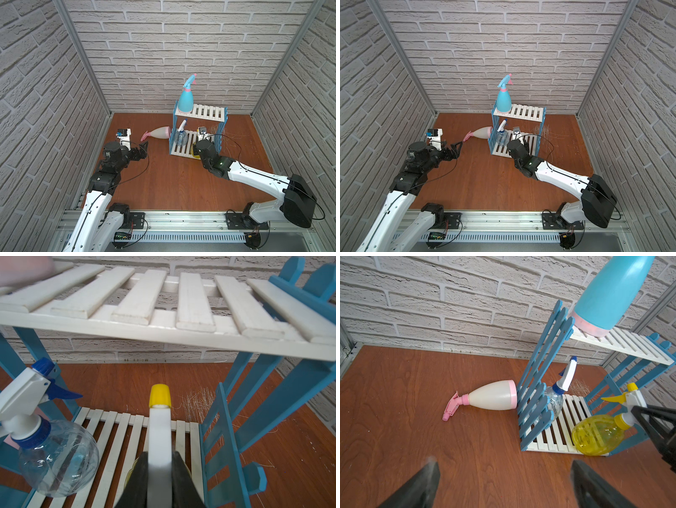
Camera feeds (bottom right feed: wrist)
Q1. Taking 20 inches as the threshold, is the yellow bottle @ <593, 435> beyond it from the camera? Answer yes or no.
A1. No

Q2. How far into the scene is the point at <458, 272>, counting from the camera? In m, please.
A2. ~0.419 meters

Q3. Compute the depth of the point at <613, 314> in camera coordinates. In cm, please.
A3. ~25.5 centimeters

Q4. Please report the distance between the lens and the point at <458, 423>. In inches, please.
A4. ~15.1 inches

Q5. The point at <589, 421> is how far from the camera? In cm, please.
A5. ~36.8 centimeters

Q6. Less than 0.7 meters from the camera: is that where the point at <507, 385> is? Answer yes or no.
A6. Yes

